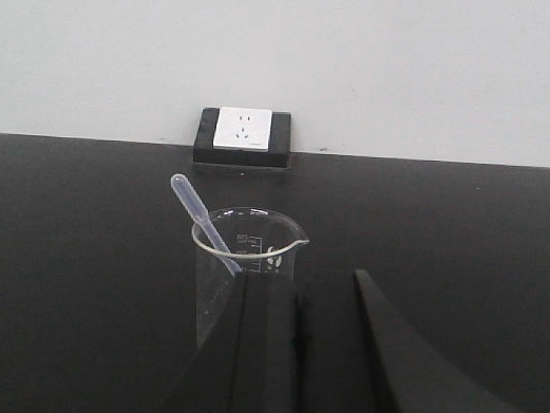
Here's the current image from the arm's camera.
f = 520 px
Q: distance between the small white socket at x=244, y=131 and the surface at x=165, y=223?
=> approximately 26.7 centimetres
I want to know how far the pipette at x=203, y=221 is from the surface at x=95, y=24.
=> approximately 58.6 centimetres
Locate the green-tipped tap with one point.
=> no green-tipped tap visible
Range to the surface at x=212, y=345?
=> approximately 9.0 centimetres
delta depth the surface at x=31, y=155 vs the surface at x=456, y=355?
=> approximately 40.4 centimetres
